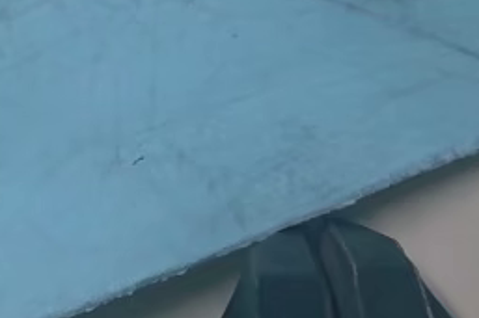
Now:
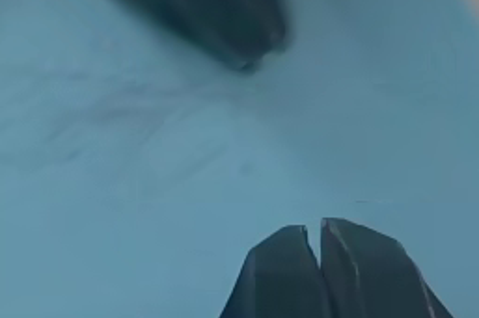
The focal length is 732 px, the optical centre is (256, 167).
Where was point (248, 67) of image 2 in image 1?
moved
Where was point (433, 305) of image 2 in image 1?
on the gripper
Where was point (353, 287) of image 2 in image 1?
on the gripper
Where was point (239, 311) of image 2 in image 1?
on the gripper
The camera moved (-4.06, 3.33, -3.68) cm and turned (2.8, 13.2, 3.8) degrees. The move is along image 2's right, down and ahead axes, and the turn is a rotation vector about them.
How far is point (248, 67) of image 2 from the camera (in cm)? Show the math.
In image 1: it moved, so can't triangulate
Depth ≈ 12.7 cm
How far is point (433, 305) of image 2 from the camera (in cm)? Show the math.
In image 1: it moves with the camera, so can't triangulate
Depth ≈ 7.4 cm
